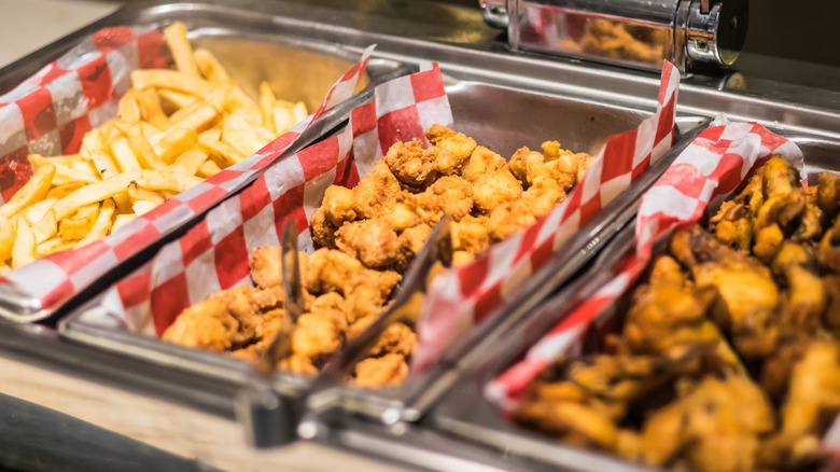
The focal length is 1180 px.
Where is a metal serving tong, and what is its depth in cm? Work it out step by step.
Position in the image: (259, 388)
Edges: (261, 446), (293, 220)
Span in the image = √((293 − 261)² + (446 − 220)²) = 228 px
Actual span ≈ 12.8 cm
Distance = focal length × actual span ÷ span in the image = 1180 × 12.8 ÷ 228 = 66.2 cm
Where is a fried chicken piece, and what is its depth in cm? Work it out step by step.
Position in the image: (732, 289)
Edges: (688, 228), (773, 345)
Span in the image = √((773 − 688)² + (345 − 228)²) = 145 px
Actual span ≈ 8.9 cm
Distance = focal length × actual span ÷ span in the image = 1180 × 8.9 ÷ 145 = 72.4 cm
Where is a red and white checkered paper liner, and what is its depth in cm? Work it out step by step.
Position in the image: (271, 208)
Edges: (91, 321), (443, 85)
Span in the image = √((443 − 91)² + (321 − 85)²) = 424 px
Actual span ≈ 32.0 cm
Distance = focal length × actual span ÷ span in the image = 1180 × 32.0 ÷ 424 = 89.1 cm
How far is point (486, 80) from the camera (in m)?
1.03
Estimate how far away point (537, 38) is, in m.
1.03
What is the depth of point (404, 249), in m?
0.86
